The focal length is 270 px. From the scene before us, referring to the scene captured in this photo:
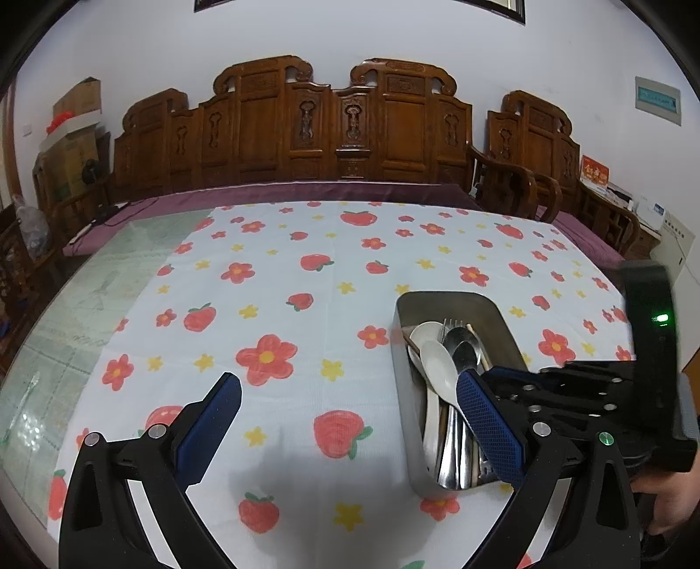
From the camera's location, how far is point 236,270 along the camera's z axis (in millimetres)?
412

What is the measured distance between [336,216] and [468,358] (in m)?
0.433

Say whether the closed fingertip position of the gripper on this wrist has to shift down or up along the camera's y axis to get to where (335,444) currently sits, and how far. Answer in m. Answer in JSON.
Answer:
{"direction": "down", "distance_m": 0.095}

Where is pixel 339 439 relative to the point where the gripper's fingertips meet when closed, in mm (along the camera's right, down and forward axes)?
(-9, 92, 87)

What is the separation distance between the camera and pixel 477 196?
104.6 cm

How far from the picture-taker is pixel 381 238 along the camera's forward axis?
499mm

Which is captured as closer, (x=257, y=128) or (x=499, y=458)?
(x=499, y=458)

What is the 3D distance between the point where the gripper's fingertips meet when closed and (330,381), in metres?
0.145

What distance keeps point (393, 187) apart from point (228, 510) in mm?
1176

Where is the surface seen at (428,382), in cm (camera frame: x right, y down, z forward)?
(7.4, 7.9, 23.6)

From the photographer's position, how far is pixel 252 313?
33.7 cm

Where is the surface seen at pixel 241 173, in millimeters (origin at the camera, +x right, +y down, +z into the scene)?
(-539, -623, 1166)

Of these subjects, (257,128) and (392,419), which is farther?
(257,128)

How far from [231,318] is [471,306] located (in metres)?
0.303

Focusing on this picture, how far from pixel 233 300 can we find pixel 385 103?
3.920ft

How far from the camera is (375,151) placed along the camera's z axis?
1136 millimetres

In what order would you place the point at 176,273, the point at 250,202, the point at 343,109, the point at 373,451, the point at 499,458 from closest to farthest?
the point at 499,458, the point at 373,451, the point at 176,273, the point at 250,202, the point at 343,109

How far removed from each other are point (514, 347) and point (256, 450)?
0.268 m

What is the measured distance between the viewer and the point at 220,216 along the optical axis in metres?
0.593

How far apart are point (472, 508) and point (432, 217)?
57.8 centimetres

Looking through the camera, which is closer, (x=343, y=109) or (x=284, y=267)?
(x=284, y=267)

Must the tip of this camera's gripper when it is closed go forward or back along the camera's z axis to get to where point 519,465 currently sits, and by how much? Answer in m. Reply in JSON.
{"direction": "back", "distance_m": 0.075}

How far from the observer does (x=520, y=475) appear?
0.053 m

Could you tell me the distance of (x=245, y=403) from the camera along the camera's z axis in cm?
23.9

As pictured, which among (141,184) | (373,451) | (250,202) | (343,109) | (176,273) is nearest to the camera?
(373,451)

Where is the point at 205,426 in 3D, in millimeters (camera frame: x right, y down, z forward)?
(-49, 44, 75)

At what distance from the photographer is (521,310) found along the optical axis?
352mm
